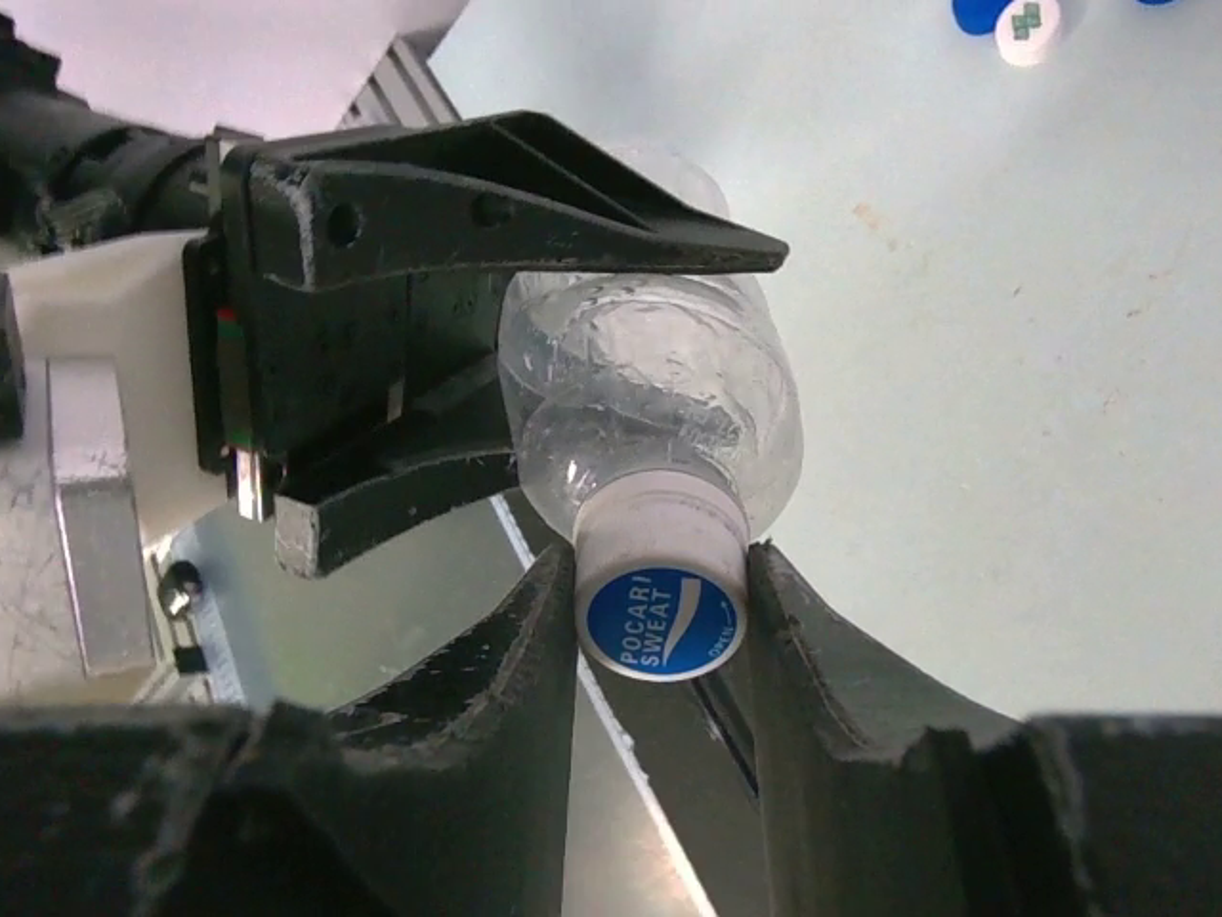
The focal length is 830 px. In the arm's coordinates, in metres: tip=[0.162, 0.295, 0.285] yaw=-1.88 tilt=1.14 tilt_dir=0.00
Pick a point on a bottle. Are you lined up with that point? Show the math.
Bottle: pixel (652, 402)
Spot straight below the gripper: (1011, 577)
Gap right in the image ~ -0.007 m
Gap up in the image ~ 0.030 m
Image right, in the arm's axes = (cos(yaw), sin(yaw)) = (cos(-1.88), sin(-1.88)) = (-0.304, -0.953)
Image up, in the arm's axes = (-sin(yaw), cos(yaw)) = (0.953, -0.304)
Move = gap right * image right + gap up * image up = -0.007 * (-0.304, -0.953) + 0.030 * (0.953, -0.304) = (0.031, -0.002) m
Target = tip + move = (0.162, 0.295) + (0.031, -0.002) = (0.193, 0.293) m
Distance to move = sqrt(0.031**2 + (-0.002)**2) = 0.031 m
Lined up (within 0.02 m)? 0.031 >= 0.02, so no
